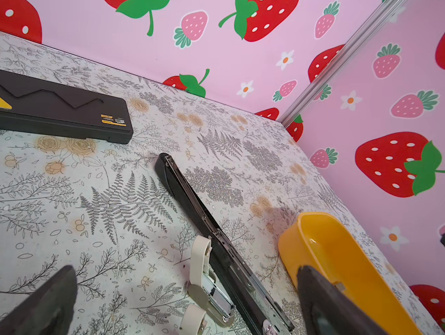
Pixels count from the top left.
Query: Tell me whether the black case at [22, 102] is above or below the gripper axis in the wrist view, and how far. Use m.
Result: up by 0.002
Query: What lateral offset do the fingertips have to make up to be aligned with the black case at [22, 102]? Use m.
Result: left by 0.219
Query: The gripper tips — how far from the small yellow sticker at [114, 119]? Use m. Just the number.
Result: 0.316
